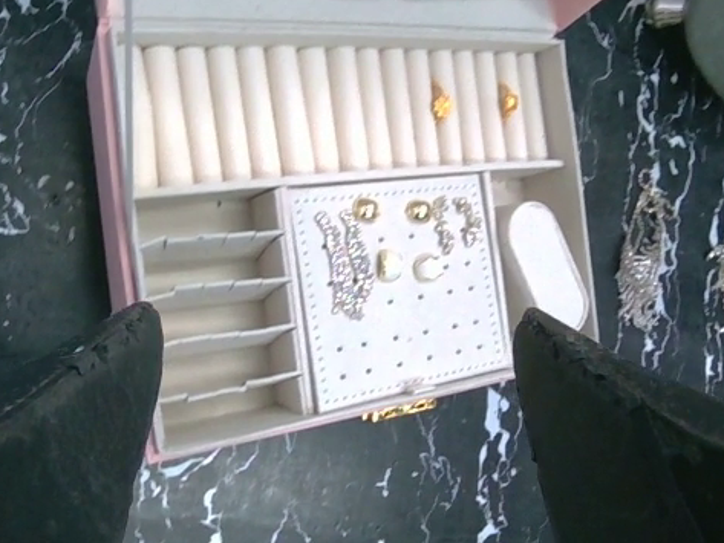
Horizontally, the jewelry at pixel [640, 271] is offset from the gripper to the right.
Along where the gripper points, the separation between its tips and the gold stud at pixel [508, 103] is 7.5 inches.
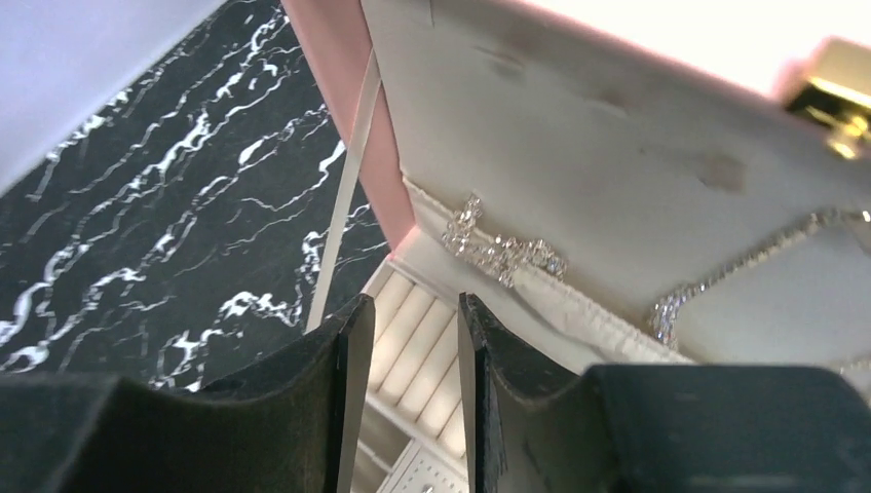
Horizontally, the lid is offset from the gripper to the right.
